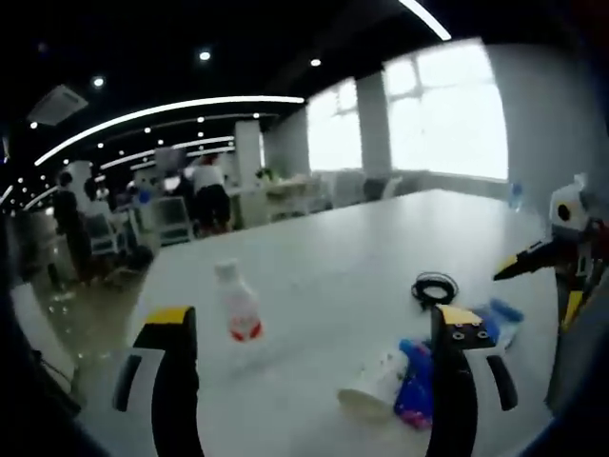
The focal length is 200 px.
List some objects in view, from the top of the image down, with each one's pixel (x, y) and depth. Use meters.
1. white chair: [390, 190], 1.507 m
2. white chair: [172, 225], 1.923 m
3. black cable coil: [423, 281], 0.409 m
4. clear plastic bottle: [240, 304], 0.227 m

